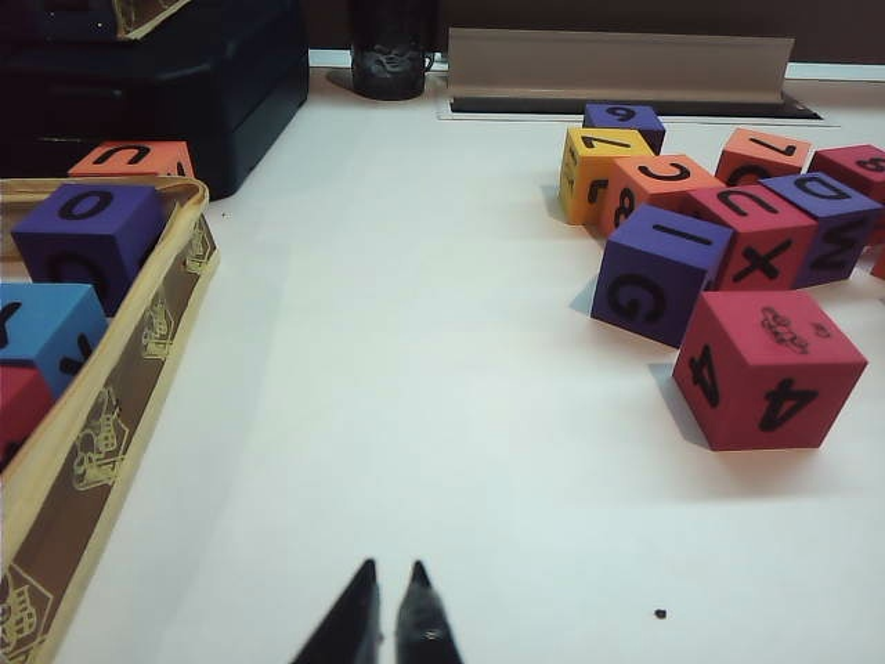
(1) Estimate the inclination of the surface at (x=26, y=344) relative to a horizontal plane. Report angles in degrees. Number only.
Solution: 3
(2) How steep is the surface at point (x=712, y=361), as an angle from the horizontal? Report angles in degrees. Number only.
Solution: 89
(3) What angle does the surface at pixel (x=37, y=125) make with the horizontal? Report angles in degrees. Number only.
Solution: 85
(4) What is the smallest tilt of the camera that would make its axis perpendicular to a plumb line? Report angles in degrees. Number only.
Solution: 38
